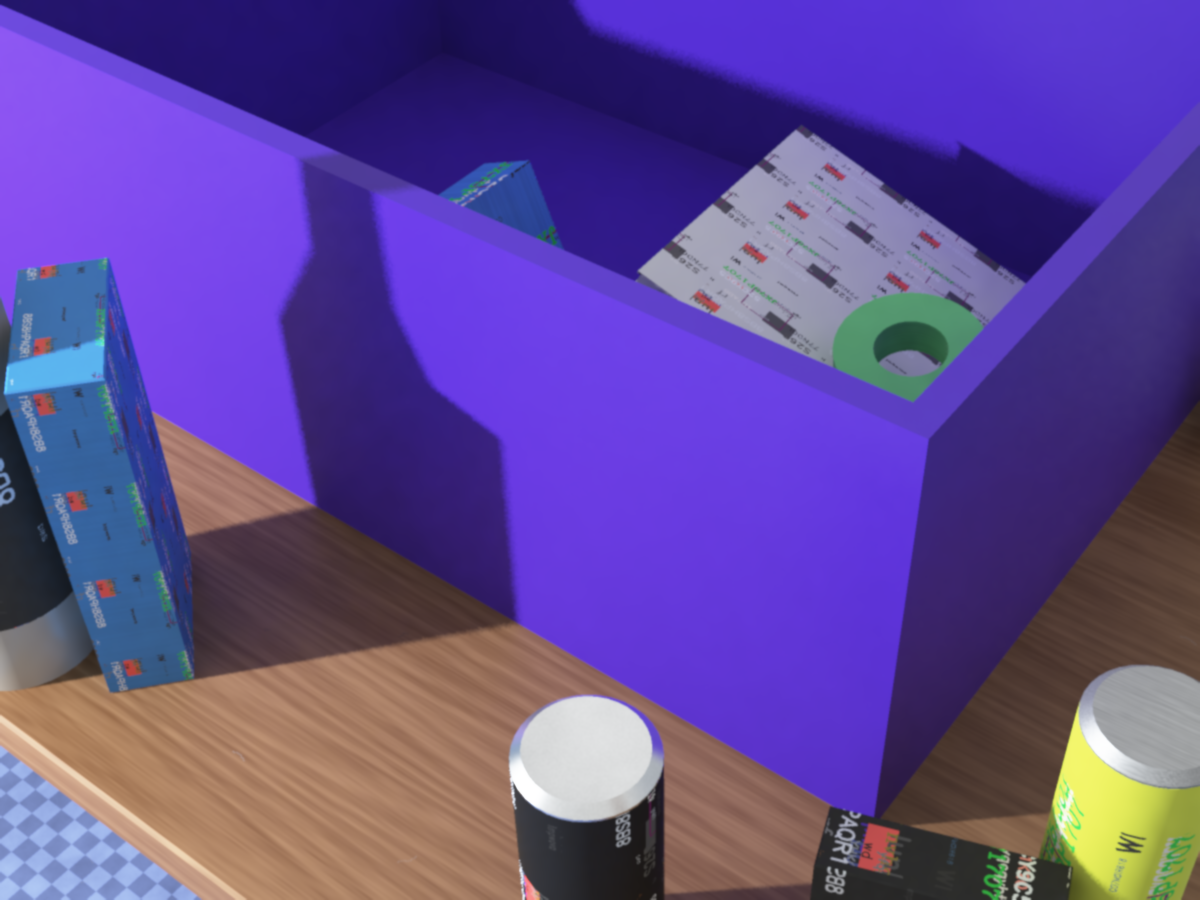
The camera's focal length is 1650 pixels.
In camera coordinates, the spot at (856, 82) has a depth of 97 centimeters.
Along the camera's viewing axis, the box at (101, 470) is 67 centimeters out.
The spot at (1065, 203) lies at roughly 93 centimeters from the camera.
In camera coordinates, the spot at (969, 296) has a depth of 85 centimeters.
